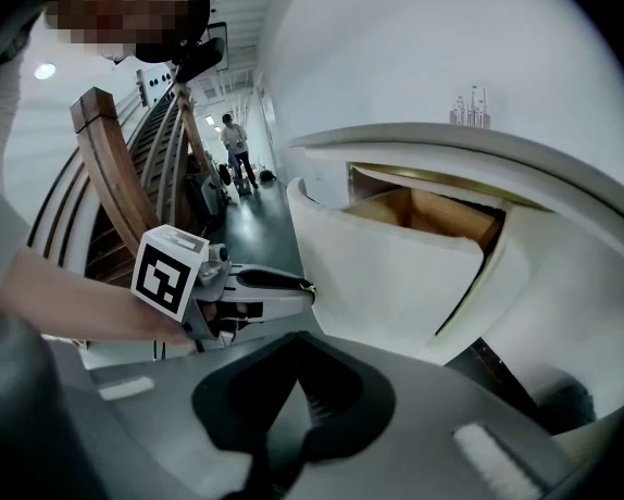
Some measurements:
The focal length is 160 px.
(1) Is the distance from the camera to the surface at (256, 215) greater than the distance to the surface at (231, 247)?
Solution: Yes
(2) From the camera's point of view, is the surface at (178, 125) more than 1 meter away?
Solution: Yes
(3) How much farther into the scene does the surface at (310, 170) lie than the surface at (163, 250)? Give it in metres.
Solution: 1.59 meters
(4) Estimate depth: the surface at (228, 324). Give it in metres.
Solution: 0.17 meters
